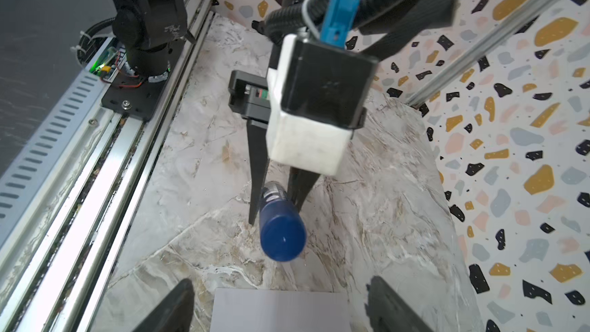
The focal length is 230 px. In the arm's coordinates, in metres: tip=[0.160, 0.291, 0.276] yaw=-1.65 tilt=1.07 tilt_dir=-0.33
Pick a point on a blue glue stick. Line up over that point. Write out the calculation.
Blue glue stick: pixel (282, 236)
Going straight down, the gripper lands at: (196, 303)
Offset right in the picture ≈ 0.007 m
Offset up in the picture ≈ 0.024 m
Picture right, in the arm's axes = (cos(yaw), sin(yaw)) = (cos(-1.65), sin(-1.65)) = (-0.079, -0.997)
Picture up, in the arm's axes = (-sin(yaw), cos(yaw)) = (0.997, -0.079)
Move = offset right * picture right + offset up * picture up = 0.007 * (-0.079, -0.997) + 0.024 * (0.997, -0.079) = (0.023, -0.009) m
New position = tip + move = (0.160, 0.291) + (0.023, -0.009) = (0.183, 0.282) m
Distance to move = sqrt(0.023^2 + (-0.009)^2) = 0.025 m
Lined up already (within 0.02 m)? 0.025 >= 0.02, so no
